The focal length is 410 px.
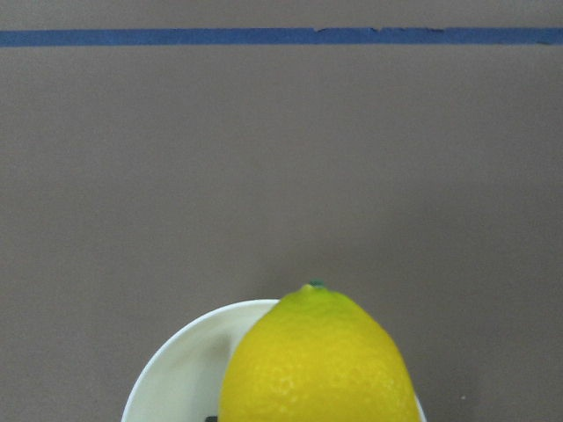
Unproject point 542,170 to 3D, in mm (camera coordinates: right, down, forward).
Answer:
(133, -21, 208)

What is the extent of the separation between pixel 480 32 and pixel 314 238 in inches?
5.61

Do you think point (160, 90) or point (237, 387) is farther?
point (160, 90)

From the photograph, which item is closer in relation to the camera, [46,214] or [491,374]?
[491,374]

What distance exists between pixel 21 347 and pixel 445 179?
23.8 cm

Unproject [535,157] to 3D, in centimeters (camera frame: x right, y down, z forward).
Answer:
(13.0, -2.8, 20.9)

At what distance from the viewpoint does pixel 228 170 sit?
21.8 centimetres

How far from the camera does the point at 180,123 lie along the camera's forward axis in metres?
0.222

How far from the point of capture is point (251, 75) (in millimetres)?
223

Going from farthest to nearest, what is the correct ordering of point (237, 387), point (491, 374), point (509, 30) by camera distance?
point (509, 30)
point (491, 374)
point (237, 387)

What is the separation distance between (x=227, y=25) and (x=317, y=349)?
0.595 feet

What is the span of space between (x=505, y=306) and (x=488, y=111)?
0.100 m

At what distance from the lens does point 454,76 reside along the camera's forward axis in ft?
0.710

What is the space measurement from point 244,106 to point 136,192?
0.242 feet

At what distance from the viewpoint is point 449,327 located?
0.200m

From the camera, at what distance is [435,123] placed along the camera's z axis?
0.702 feet

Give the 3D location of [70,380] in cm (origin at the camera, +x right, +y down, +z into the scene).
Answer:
(-10.9, 8.7, 21.0)

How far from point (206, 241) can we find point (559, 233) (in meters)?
0.178

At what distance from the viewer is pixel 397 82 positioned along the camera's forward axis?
218mm

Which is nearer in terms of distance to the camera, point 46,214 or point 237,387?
point 237,387

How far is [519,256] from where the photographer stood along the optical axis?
7.99 inches

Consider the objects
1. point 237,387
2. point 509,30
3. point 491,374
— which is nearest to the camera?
point 237,387

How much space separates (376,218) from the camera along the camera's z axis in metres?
0.210
